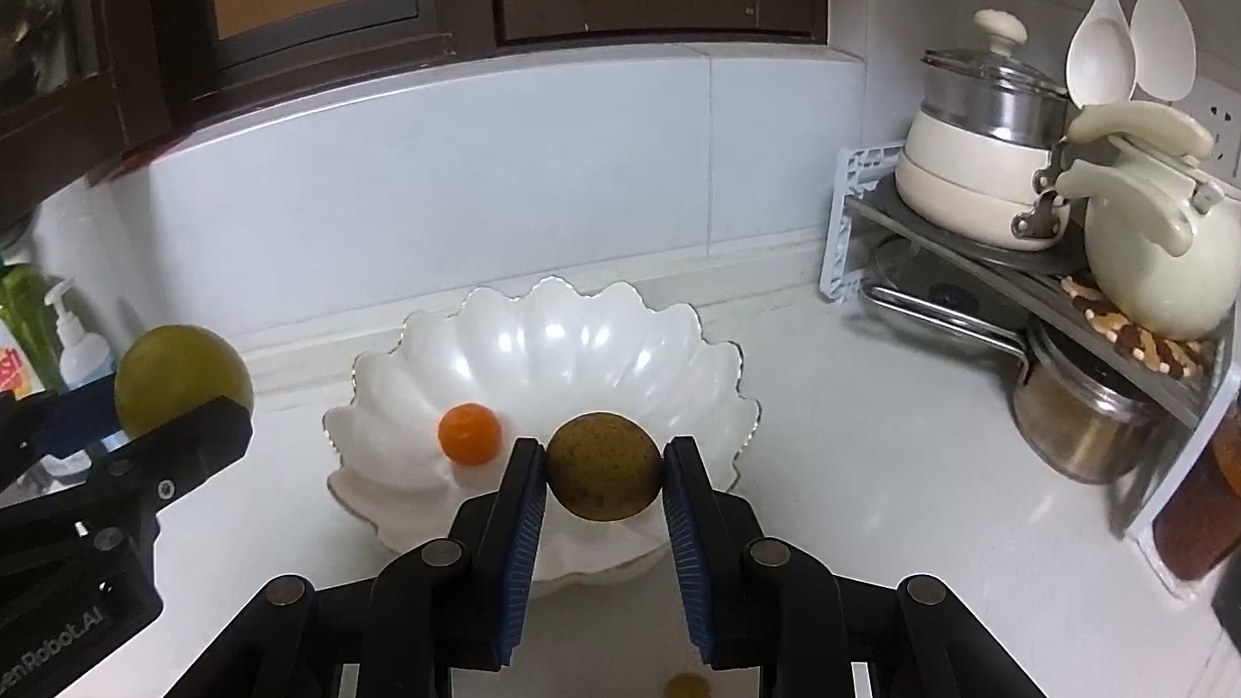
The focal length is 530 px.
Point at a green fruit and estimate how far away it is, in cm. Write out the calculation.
Position in the image: (602, 461)
Edge pixels: (603, 412), (603, 521)
Span in the image = 521 - 412 = 109 px
True span ≈ 2.5 cm
Distance = focal length * true span / span in the image = 530 * 2.5 / 109 = 12.2 cm
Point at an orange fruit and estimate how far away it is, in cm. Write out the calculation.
Position in the image: (468, 430)
Edge pixels: (437, 434), (501, 434)
Span in the image = 501 - 437 = 64 px
True span ≈ 4.5 cm
Distance = focal length * true span / span in the image = 530 * 4.5 / 64 = 37.3 cm
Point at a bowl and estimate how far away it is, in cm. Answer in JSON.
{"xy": [545, 356], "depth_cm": 44.4}
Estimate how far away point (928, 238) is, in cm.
37.0
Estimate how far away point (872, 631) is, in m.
0.062
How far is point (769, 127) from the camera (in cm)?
47.5
